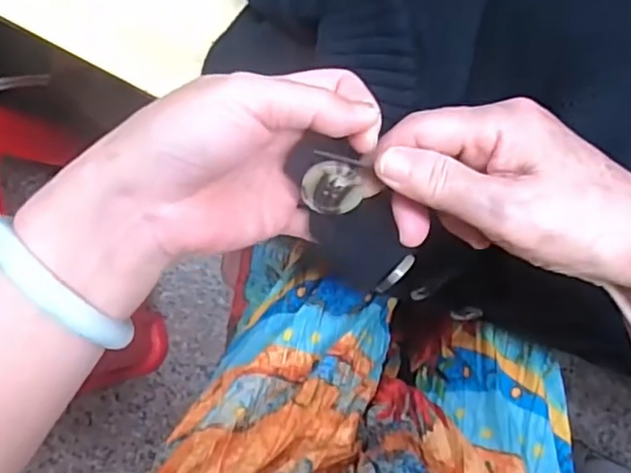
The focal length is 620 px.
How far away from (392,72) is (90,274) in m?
0.153

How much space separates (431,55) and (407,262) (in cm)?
11.0

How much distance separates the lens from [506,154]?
0.758 feet

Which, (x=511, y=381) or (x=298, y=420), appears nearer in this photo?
(x=298, y=420)

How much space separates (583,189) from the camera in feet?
0.728

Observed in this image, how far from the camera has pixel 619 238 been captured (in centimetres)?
22.0

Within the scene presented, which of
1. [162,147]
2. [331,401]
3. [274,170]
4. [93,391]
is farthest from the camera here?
[93,391]

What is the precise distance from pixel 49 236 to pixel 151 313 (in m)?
0.829

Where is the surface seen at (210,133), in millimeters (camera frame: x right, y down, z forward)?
(-37, -36, 214)

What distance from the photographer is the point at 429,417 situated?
1.772 ft

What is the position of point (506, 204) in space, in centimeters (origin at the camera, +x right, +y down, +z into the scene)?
(6.9, -1.1, 22.2)

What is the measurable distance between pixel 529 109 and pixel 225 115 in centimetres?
11.3

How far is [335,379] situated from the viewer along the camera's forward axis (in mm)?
495

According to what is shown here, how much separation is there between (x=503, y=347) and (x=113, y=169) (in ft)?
1.413

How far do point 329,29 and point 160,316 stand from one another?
825mm

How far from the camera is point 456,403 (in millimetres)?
541

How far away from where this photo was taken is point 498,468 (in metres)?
0.491

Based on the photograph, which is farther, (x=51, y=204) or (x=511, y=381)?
(x=511, y=381)

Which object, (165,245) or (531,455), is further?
(531,455)

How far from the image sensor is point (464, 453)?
499 millimetres

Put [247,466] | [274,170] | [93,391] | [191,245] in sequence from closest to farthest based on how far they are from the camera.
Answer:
[191,245] < [274,170] < [247,466] < [93,391]

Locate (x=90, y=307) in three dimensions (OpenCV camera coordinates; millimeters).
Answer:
(-84, 27, 230)

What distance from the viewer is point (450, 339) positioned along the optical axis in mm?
582
